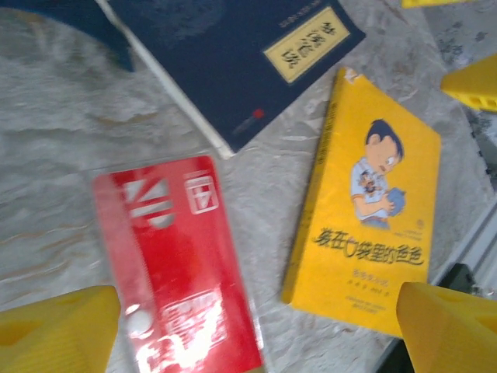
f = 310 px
**Question:** Suppose the robot wants the red packet at pixel (161, 213) to leave its view as fast as possible. Should it rotate the camera right or left?
**Answer:** right

**Question:** Should someone push the red packet at pixel (161, 213) leftward, as the camera sees it, to bring it within the gripper's reach?
**Answer:** no

